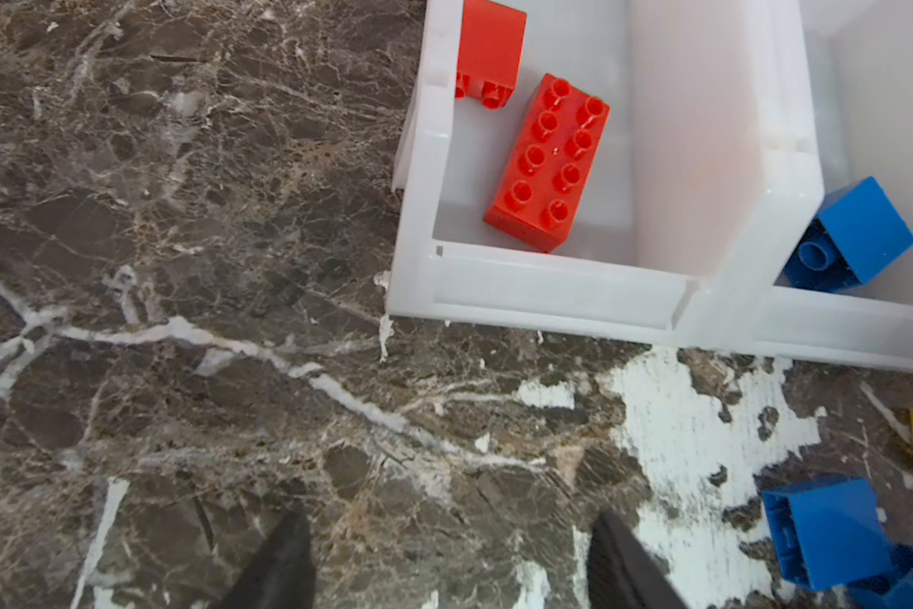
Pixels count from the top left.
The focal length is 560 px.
<question>Which way, right or left in the camera view, would the small red lego located at (x=531, y=211) need to slide to close the horizontal gap with the blue brick located at (x=829, y=539)?</question>
<answer>right</answer>
<question>Cutting the photo along a vertical line between the small red lego located at (x=531, y=211) and the blue brick located at (x=829, y=539), which half, left or right, would the small red lego located at (x=531, y=211) end up in?</question>
<answer>left</answer>
